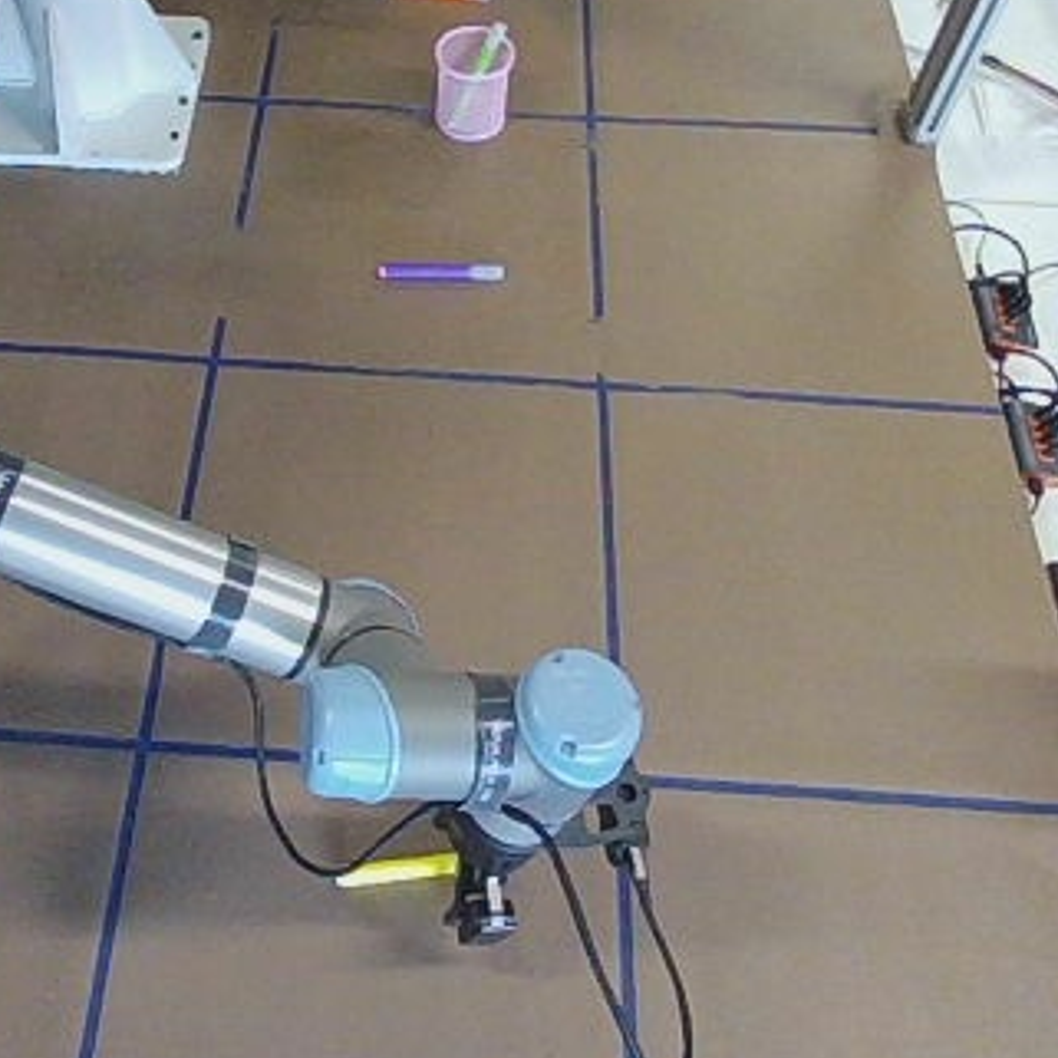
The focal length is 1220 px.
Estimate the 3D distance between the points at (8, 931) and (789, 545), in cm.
74.8
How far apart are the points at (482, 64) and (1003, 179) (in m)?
0.70
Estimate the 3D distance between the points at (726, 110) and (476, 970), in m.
1.02
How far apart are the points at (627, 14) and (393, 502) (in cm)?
79.2
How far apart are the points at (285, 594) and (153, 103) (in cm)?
83.5
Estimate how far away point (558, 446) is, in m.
1.20
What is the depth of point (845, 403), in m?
1.23
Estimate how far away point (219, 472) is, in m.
1.18
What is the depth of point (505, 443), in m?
1.20
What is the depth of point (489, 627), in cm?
108.5
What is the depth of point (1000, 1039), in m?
0.90
